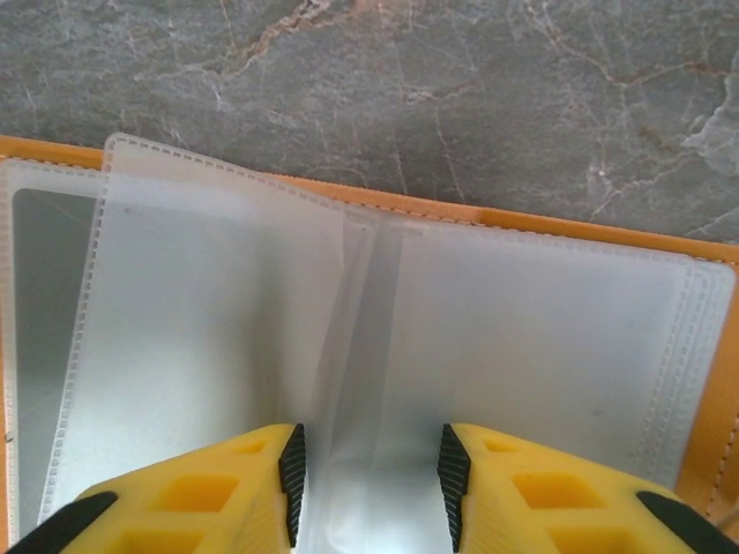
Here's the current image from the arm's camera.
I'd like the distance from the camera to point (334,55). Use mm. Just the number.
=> 84
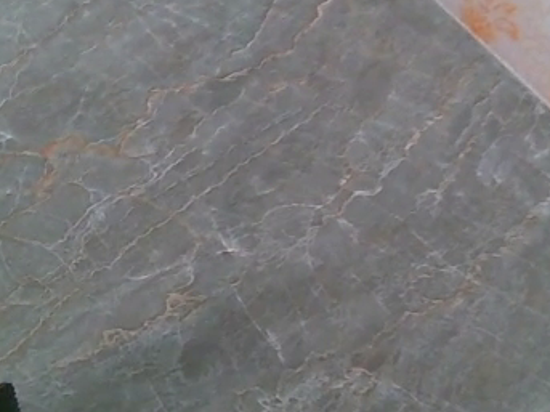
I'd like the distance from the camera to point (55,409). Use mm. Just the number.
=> 200
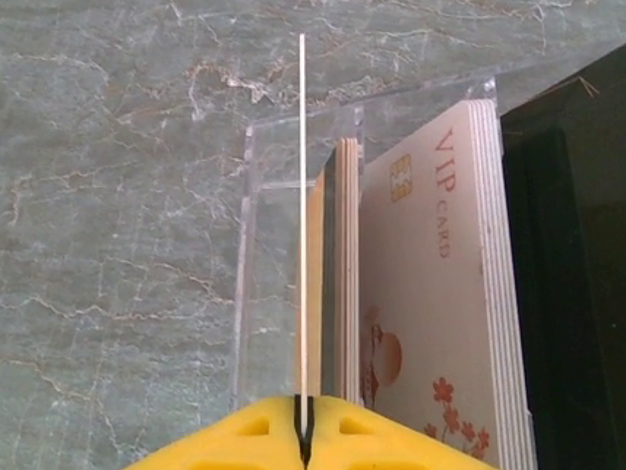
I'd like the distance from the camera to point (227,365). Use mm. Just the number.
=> 189
